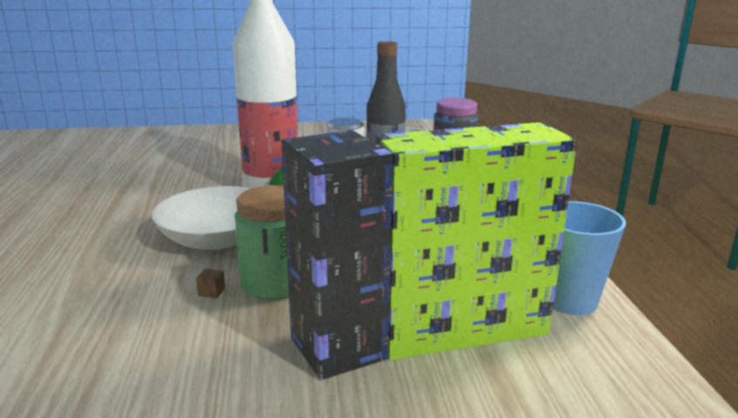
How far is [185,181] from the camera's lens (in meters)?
1.05

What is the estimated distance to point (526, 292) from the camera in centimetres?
62.4

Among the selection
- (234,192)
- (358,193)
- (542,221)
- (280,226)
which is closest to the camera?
(358,193)

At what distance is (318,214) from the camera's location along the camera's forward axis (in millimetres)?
518

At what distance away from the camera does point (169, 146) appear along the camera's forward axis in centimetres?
121.7

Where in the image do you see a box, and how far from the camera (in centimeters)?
(474, 234), 58.1 centimeters

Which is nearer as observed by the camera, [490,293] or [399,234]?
[399,234]

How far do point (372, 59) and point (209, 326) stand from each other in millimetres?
835

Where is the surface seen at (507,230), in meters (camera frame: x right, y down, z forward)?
(0.129, 0.020, 0.589)

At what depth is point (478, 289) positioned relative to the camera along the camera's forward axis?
0.61m

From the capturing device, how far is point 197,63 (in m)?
1.31

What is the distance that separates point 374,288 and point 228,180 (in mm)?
549

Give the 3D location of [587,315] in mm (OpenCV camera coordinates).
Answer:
(237, 115, 687)

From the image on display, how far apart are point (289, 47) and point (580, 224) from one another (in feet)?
1.53

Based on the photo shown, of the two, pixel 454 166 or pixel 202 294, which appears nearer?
pixel 454 166

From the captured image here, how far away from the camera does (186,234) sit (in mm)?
770

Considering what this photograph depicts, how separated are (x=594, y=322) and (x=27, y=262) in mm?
674

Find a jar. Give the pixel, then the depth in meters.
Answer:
(262, 242), 0.677 meters

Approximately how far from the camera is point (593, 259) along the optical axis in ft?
2.13
